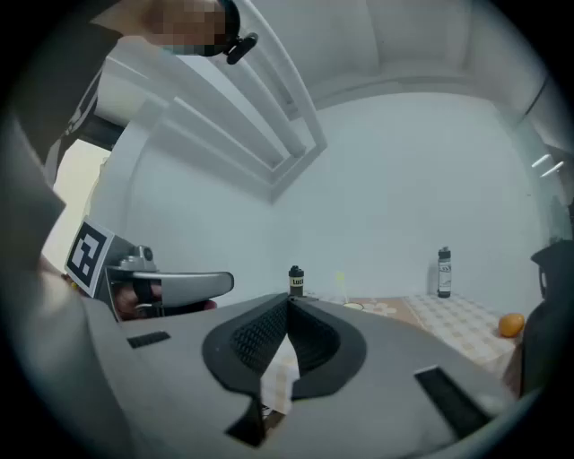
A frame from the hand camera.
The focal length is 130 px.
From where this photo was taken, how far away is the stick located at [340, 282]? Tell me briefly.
Approximately 77.3 cm.

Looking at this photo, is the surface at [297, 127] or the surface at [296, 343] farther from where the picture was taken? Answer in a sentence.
The more distant is the surface at [297, 127].

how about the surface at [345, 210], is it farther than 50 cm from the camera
Yep.

